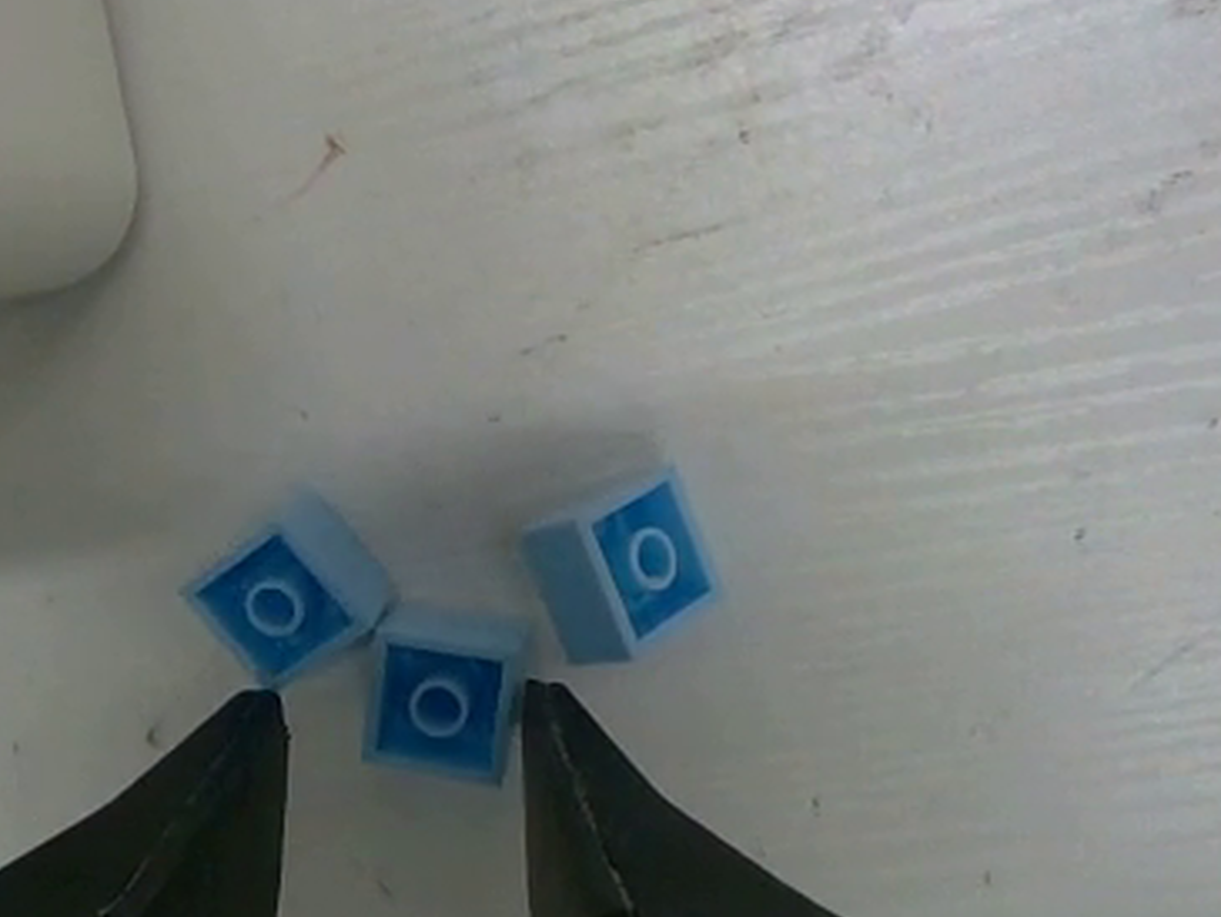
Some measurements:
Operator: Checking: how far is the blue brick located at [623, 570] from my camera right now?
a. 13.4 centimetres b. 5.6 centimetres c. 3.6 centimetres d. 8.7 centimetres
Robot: a. 13.4 centimetres
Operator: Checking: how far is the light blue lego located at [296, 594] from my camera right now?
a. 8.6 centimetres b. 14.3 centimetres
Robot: b. 14.3 centimetres
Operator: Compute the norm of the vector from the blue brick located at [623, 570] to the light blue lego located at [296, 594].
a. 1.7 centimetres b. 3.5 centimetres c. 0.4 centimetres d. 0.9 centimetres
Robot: b. 3.5 centimetres
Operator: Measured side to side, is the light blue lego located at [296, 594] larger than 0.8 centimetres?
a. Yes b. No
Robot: a. Yes
